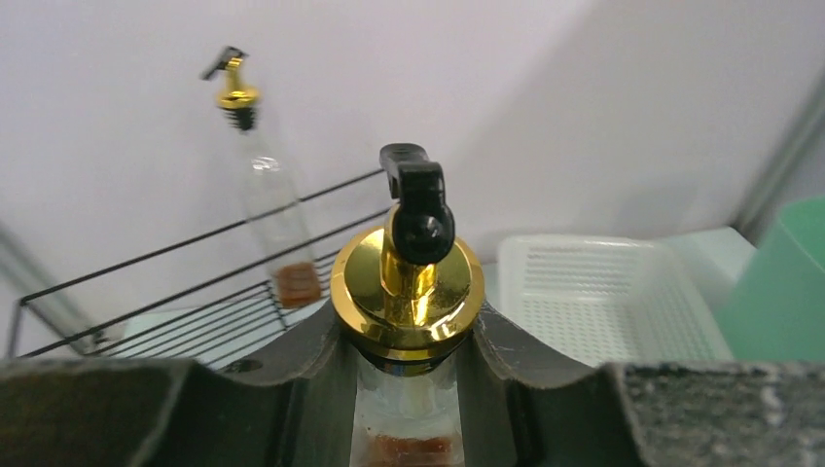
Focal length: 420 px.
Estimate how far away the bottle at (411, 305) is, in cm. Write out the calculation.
Actual span ≈ 3.6 cm
Edge pixels: (334, 305), (481, 305)
Apparent span = 481 - 334 = 147 px
Depth = focal length × actual span / apparent span = 420 × 3.6 / 147 = 10.3 cm
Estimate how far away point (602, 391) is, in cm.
3.9
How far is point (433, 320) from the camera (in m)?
0.10
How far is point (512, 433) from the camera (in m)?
0.06
